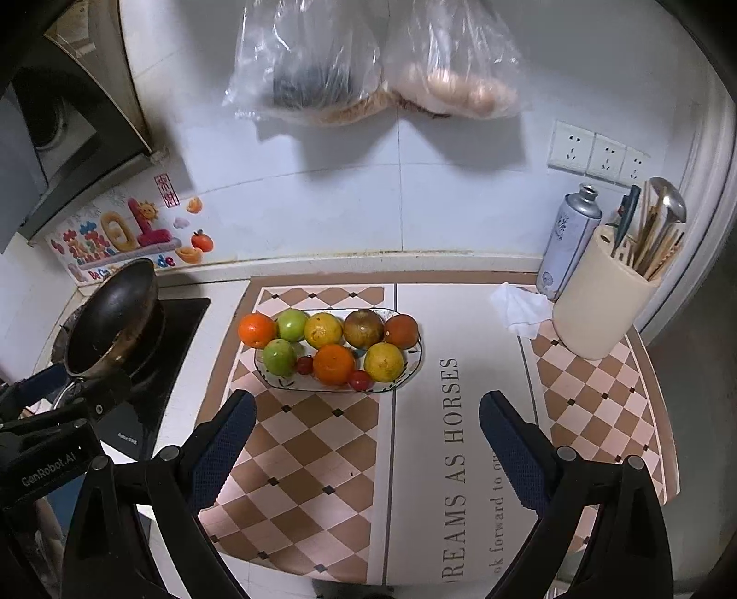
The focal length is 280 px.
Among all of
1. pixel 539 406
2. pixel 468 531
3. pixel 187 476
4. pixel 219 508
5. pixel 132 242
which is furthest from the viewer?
pixel 132 242

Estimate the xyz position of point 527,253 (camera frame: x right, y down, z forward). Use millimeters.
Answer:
(342, -127, 527)

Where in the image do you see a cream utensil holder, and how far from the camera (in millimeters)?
[601,304], 328 millimeters

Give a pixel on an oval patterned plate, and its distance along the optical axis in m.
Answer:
[409, 369], 0.415 m

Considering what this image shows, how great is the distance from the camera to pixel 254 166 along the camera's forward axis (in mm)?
418

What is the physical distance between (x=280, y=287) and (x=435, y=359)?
35.0cm

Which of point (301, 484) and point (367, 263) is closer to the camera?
point (301, 484)

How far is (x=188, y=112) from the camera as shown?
319 millimetres

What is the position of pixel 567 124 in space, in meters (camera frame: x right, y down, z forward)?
(0.328, -0.308, 0.298)

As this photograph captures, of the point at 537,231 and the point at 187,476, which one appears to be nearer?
the point at 187,476

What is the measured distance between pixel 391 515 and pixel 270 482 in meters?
0.174

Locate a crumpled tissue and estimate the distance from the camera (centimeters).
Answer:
(518, 307), 47.9 centimeters

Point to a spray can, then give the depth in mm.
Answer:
(569, 240), 394 mm

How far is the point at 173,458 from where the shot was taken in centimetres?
6.4

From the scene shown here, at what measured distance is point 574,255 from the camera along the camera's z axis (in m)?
0.402

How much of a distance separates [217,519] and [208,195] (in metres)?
0.567

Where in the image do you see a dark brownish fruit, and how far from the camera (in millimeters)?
(364, 328), 424 millimeters

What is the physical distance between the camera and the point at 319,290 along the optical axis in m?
0.569

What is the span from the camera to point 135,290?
1.633ft

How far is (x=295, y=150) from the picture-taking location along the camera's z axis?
1.307ft

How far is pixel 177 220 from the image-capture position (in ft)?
1.641

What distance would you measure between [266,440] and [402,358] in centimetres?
24.8
